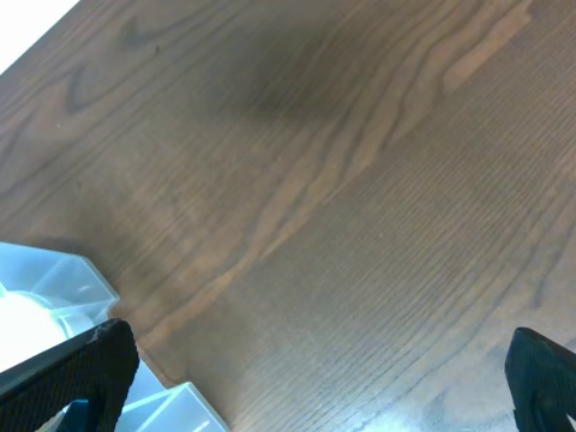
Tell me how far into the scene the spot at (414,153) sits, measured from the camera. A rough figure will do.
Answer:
About 33 cm.
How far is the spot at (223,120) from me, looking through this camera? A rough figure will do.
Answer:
Around 38 cm.
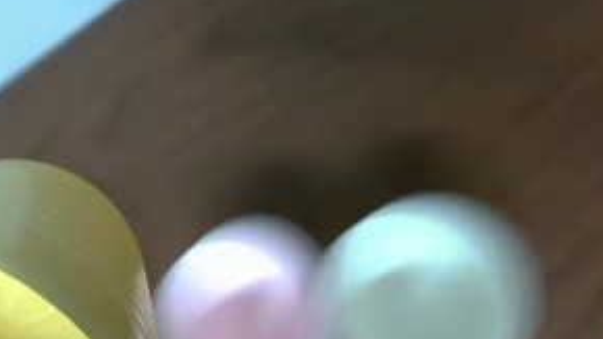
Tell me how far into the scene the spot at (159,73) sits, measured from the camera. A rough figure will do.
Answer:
About 46 cm.
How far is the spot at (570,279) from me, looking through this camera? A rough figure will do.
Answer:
Around 36 cm.
